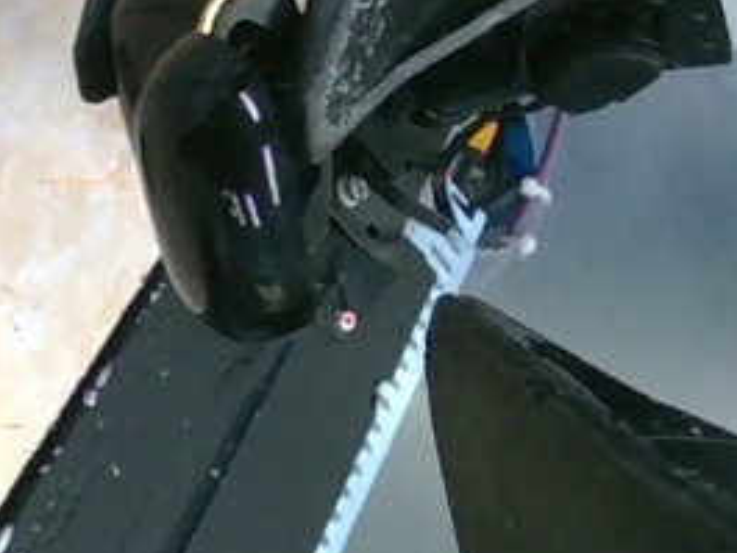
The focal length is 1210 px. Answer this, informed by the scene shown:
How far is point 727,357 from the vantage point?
0.733 m

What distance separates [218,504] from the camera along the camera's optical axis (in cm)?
43.5

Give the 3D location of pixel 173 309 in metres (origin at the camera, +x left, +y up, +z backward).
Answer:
(0.071, -0.012, -0.434)

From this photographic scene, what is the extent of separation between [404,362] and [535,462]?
39.8 centimetres

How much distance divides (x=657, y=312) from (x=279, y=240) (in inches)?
20.94

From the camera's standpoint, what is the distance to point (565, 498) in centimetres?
11.6

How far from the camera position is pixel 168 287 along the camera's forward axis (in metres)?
0.432

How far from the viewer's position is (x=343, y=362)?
49.3cm

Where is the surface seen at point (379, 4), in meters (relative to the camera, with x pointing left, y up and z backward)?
(-0.001, 0.044, -0.195)

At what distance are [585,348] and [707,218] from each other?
0.513 feet

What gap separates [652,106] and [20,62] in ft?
1.361

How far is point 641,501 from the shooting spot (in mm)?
103

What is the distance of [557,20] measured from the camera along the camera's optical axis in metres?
0.451

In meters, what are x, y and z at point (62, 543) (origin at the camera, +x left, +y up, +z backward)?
(0.099, -0.087, -0.386)

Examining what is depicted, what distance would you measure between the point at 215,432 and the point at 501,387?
319 mm

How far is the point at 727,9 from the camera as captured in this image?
434mm

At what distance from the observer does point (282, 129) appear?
0.181m
